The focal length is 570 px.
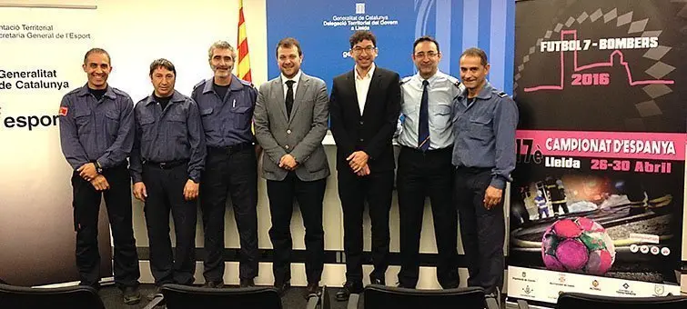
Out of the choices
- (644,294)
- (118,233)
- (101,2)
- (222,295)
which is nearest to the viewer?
(222,295)

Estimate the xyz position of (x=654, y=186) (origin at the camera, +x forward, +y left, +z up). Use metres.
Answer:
(3.11, -1.69, -0.18)

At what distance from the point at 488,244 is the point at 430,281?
701 mm

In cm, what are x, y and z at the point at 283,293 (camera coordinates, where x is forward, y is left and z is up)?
(397, 42, -96)

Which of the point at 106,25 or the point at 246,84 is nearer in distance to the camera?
the point at 246,84

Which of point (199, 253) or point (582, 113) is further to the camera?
point (199, 253)

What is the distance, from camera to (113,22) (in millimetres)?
5742

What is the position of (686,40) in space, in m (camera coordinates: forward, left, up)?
(2.91, -1.75, 0.58)

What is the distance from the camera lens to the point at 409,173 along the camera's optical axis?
3.66m

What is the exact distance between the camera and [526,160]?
3428mm

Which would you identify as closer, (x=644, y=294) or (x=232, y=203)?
(x=644, y=294)

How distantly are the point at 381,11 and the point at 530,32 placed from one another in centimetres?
243

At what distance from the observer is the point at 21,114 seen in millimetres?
3789

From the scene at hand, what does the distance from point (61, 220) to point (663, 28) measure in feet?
12.8

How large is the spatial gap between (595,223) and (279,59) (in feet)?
7.16

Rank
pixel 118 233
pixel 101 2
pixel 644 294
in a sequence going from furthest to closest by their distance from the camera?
pixel 101 2 → pixel 118 233 → pixel 644 294

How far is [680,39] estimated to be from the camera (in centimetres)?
293

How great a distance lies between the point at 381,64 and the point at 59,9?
292 cm

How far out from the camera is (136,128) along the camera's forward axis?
3826 millimetres

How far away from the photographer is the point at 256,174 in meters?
3.90

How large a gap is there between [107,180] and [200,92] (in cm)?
84

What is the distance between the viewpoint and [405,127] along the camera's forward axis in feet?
12.2

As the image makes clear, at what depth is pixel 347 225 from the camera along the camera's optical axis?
3.79m
